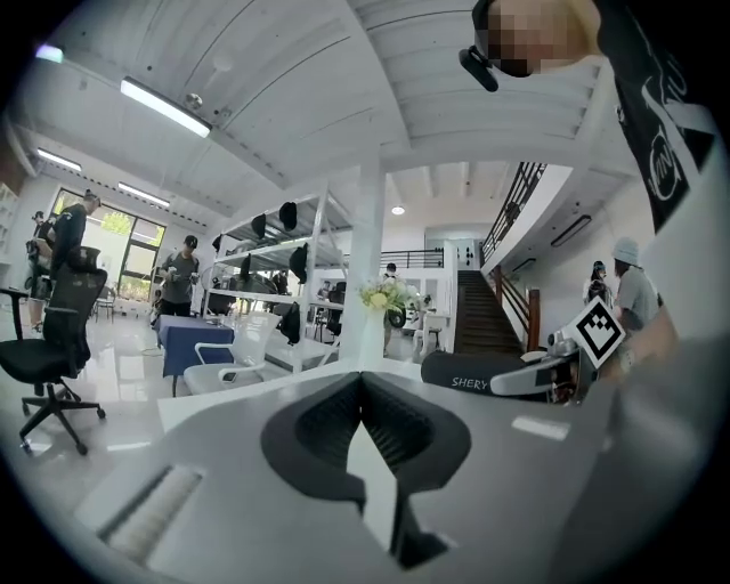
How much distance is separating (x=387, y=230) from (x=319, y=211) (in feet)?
20.849

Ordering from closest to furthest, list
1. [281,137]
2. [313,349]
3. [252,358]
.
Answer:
[252,358]
[313,349]
[281,137]

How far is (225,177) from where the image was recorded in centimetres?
211.9

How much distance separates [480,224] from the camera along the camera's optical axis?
19.016 ft

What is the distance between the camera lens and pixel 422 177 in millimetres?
4885

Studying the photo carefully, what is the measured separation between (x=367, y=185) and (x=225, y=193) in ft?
9.622

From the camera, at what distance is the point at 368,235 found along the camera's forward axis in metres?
1.510

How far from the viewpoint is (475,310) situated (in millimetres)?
3993

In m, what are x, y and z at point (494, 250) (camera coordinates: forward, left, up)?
(4.704, -4.270, 1.261)

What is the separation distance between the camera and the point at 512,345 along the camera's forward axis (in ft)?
9.025

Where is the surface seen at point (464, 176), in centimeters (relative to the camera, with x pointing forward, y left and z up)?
(451.8, -332.7, 368.3)

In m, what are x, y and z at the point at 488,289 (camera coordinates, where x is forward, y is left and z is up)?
(4.752, -4.009, 0.003)

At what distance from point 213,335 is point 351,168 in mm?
2352

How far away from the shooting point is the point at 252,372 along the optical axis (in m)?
1.046

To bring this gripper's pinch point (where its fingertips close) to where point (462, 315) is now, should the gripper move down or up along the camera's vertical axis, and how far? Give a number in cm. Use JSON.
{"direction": "down", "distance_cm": 42.1}

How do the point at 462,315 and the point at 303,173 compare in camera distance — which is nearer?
the point at 303,173

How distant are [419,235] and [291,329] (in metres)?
6.685

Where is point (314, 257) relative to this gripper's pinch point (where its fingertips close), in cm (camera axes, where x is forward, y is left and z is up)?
(104.6, 34.2, 27.6)

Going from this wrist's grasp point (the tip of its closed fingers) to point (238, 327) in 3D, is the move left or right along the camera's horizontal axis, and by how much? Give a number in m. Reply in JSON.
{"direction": "left", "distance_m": 1.056}

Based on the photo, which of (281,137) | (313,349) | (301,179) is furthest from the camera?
(301,179)

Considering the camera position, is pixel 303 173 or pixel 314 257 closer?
pixel 314 257

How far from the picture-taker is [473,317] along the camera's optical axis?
3794mm

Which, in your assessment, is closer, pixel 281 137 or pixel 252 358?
pixel 252 358

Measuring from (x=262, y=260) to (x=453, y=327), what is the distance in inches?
122.43

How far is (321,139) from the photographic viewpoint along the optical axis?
1.662 meters

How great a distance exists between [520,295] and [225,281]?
542.8 centimetres

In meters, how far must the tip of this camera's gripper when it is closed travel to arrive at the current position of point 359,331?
1.310
